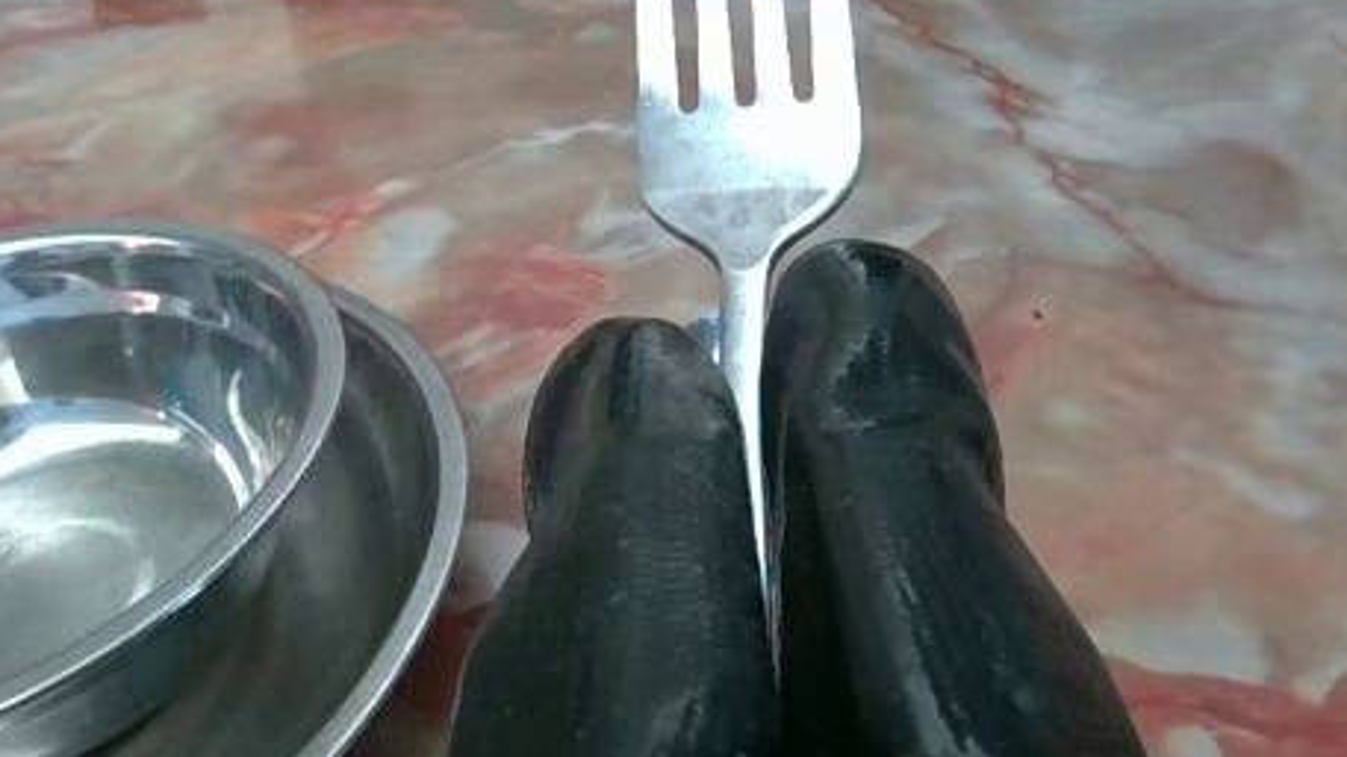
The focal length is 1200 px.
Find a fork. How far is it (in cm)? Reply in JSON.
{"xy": [741, 178], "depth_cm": 11.7}
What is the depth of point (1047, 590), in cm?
6.6
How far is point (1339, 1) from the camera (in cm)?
49.2
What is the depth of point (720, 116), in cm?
12.2
